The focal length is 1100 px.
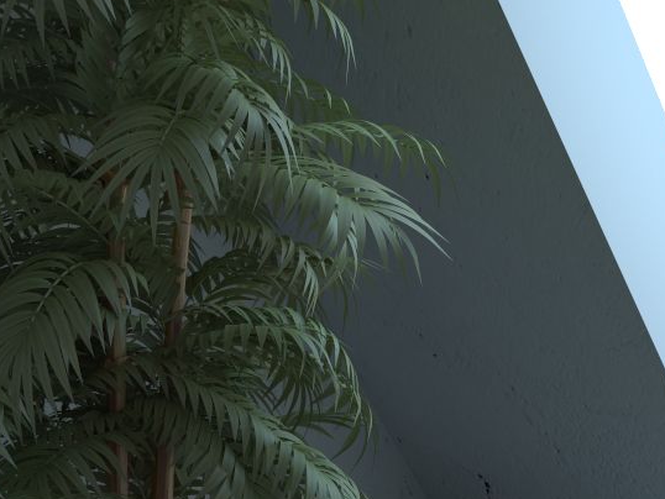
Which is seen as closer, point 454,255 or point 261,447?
point 261,447

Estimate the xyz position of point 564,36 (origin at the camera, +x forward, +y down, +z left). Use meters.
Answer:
(2.11, -0.41, -0.45)

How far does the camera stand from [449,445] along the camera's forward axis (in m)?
3.16

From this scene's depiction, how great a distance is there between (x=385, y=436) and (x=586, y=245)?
4.23 feet

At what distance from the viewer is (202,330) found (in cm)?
158

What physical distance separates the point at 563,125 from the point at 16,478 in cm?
124

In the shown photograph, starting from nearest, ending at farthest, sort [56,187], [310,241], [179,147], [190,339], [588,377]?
[179,147]
[56,187]
[190,339]
[588,377]
[310,241]

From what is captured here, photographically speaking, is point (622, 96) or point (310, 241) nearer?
point (622, 96)

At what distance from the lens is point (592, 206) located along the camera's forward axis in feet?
7.13

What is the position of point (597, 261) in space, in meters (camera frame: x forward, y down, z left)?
(2.26, 0.02, -0.55)

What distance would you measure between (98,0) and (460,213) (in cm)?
142

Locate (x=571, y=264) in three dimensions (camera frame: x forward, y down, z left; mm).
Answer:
(2324, 33, -508)

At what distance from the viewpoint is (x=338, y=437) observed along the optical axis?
10.6 ft

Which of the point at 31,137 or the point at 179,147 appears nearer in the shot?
the point at 179,147

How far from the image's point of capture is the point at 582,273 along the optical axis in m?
2.32

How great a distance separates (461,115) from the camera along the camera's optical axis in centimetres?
225

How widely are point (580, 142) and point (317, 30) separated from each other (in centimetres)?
63

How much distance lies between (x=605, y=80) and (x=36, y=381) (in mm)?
1299

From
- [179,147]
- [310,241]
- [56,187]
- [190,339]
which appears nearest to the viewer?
[179,147]

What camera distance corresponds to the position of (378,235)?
1.22m

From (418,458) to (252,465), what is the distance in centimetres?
199

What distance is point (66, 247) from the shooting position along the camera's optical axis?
152 cm

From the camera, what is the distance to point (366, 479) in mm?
3300
